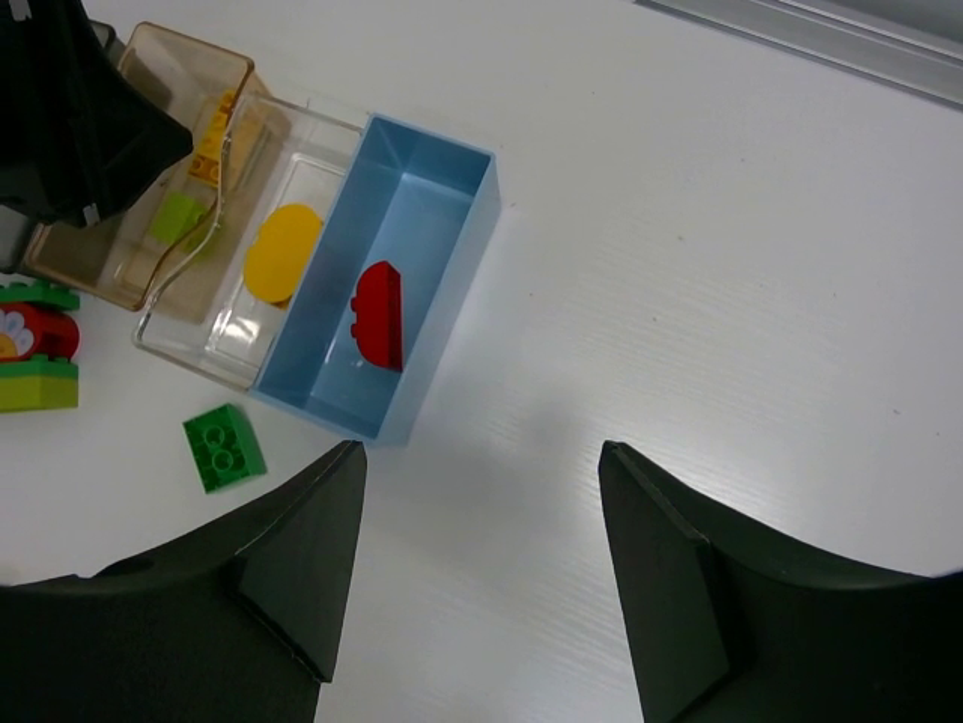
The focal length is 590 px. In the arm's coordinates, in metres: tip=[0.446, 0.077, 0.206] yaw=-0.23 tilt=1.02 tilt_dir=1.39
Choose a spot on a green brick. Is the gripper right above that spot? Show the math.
Green brick: pixel (221, 440)
Spot straight below the gripper: (516, 460)
Gap right in the picture ≈ -0.178 m
Gap up in the picture ≈ 0.014 m
Picture right, in the arm's axes = (cos(yaw), sin(yaw)) = (cos(-0.23), sin(-0.23)) = (0.974, -0.228)
Picture up, in the arm's axes = (-sin(yaw), cos(yaw)) = (0.228, 0.974)
Move = gap right × picture right + gap up × picture up = -0.178 × (0.974, -0.228) + 0.014 × (0.228, 0.974) = (-0.170, 0.054) m
New position = tip + move = (0.446, 0.077) + (-0.170, 0.054) = (0.276, 0.131) m
Distance to move = √((-0.170)² + 0.054²) = 0.178 m
Lined up (within 0.02 m)? 0.178 ≥ 0.02, so no
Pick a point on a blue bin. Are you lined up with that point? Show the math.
Blue bin: pixel (416, 207)
Spot straight below the gripper: (516, 460)
Gap right in the picture ≈ -0.062 m
Gap up in the picture ≈ 0.163 m
Picture right, in the arm's axes = (cos(yaw), sin(yaw)) = (cos(-0.23), sin(-0.23)) = (0.974, -0.228)
Picture up, in the arm's axes = (-sin(yaw), cos(yaw)) = (0.228, 0.974)
Move = gap right × picture right + gap up × picture up = -0.062 × (0.974, -0.228) + 0.163 × (0.228, 0.974) = (-0.023, 0.173) m
New position = tip + move = (0.446, 0.077) + (-0.023, 0.173) = (0.423, 0.250) m
Distance to move = √((-0.023)² + 0.173²) = 0.175 m
Lined up (within 0.02 m)? 0.175 ≥ 0.02, so no
